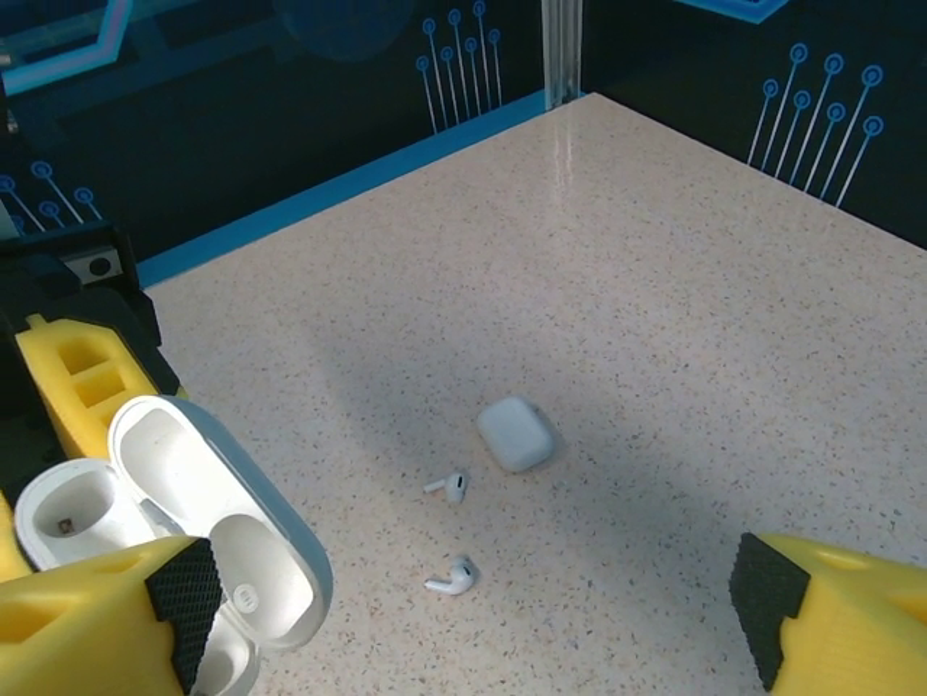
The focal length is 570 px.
(1) How far apart are the fingertips and the white charging case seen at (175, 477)? In cm, please. Number only.
Solution: 6.6
